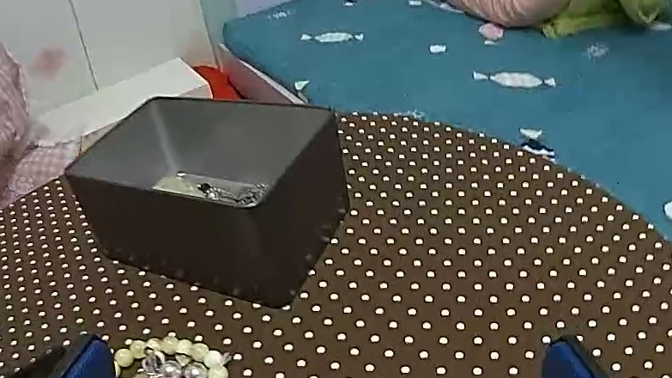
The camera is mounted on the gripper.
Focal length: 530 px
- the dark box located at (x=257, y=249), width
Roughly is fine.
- around 17 centimeters
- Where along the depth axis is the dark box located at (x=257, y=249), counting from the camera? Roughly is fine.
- around 25 centimeters
